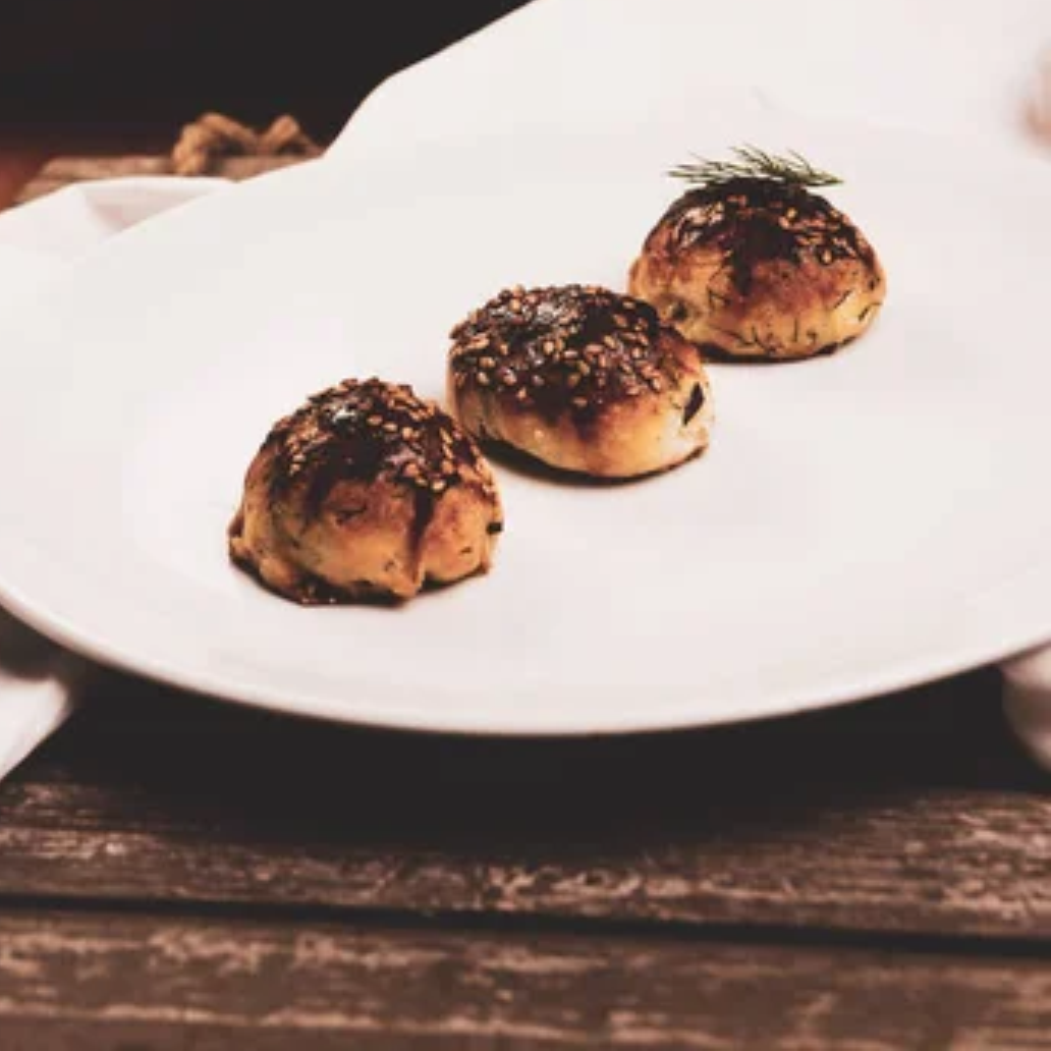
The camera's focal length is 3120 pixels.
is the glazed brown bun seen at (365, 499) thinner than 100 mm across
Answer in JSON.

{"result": true}

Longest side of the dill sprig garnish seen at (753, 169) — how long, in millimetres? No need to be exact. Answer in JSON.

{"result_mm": 45}

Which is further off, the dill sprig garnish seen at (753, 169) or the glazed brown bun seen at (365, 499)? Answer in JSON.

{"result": "dill sprig garnish"}

